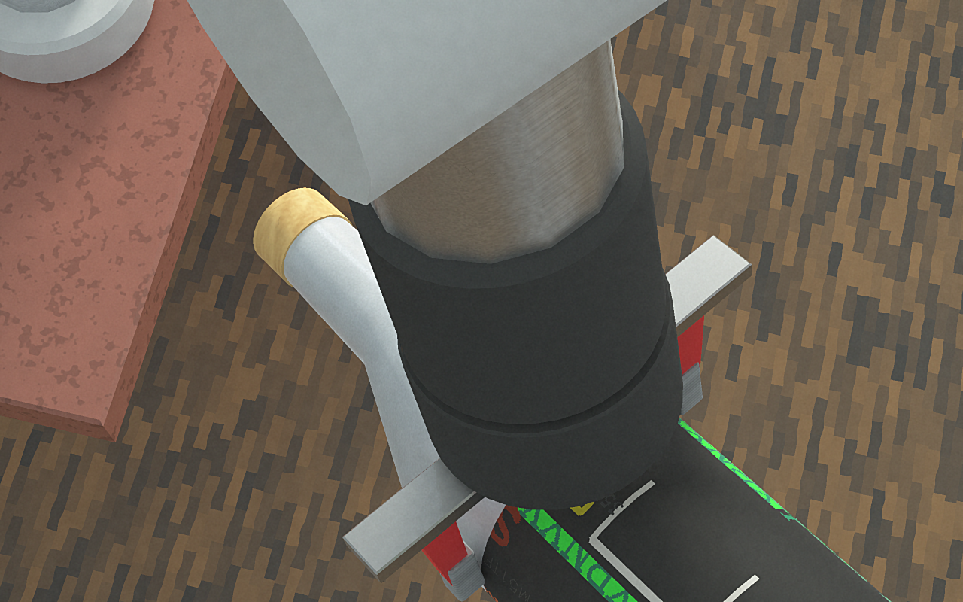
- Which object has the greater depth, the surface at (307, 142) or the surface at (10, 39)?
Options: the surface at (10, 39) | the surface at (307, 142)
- the surface at (10, 39)
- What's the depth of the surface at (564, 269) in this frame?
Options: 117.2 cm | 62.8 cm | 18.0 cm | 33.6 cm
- 33.6 cm
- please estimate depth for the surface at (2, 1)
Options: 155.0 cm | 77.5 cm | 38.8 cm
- 77.5 cm
